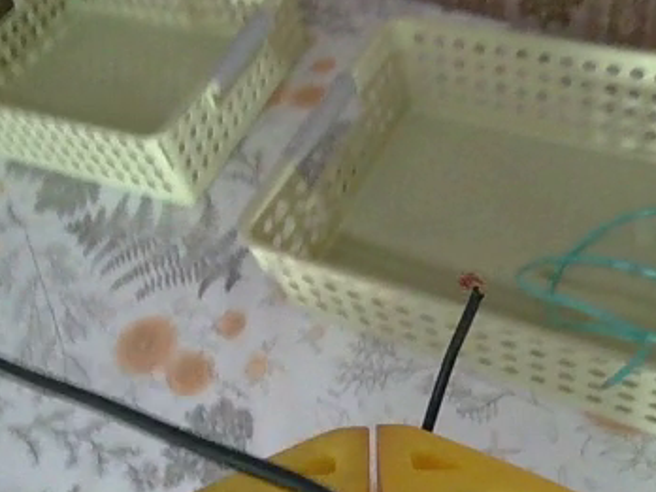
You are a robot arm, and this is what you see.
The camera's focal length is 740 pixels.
the point at (568, 449) distance to camera = 0.390 metres
the point at (406, 391) distance to camera = 0.429 metres
the point at (225, 63) depth value = 0.516 metres
depth to the point at (545, 283) = 0.446 metres
